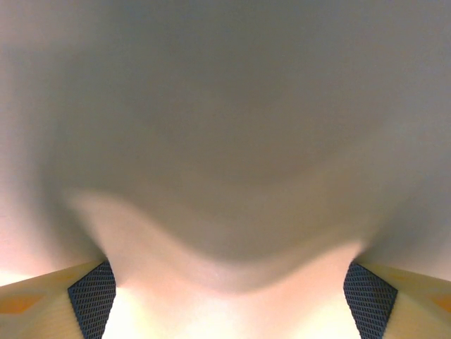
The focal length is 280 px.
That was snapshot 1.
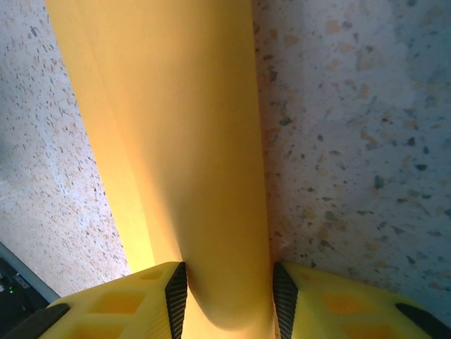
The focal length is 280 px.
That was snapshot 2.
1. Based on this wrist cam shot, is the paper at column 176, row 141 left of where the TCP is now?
yes
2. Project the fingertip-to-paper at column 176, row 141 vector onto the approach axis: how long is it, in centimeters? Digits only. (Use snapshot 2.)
1.3
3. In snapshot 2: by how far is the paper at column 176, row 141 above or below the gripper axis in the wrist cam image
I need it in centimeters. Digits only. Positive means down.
-4.3
